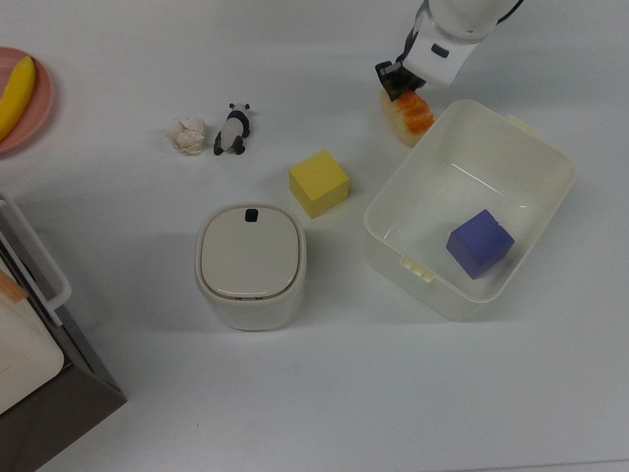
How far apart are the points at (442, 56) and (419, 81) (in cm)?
17.2
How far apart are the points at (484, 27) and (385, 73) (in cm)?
17.2
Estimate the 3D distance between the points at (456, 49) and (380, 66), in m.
0.14
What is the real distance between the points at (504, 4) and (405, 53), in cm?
18.7
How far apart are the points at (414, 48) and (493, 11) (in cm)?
10.3
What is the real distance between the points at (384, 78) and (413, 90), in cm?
10.0
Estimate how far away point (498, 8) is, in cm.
67.7
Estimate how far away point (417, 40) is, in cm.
74.9
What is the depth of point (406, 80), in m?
0.89
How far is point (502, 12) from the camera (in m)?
0.69
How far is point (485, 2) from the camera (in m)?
0.67
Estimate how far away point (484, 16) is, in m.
0.69
